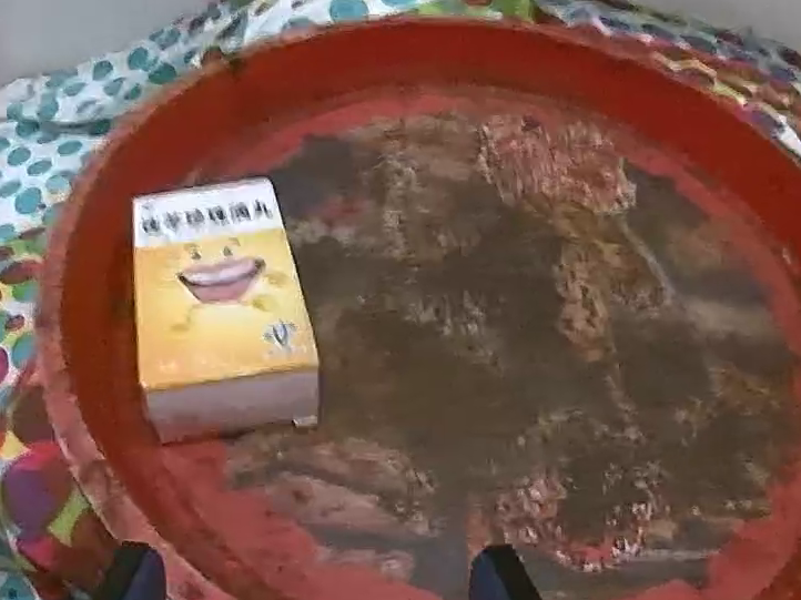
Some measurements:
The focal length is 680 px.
The round red tray near x=606, y=335 lands on which side, left or right, if the image is flipped top-to-bottom? Answer: right
If a printed copy of the photo were rotated by 180 degrees twice, where would the round red tray near x=606, y=335 be, left or right? Answer: right
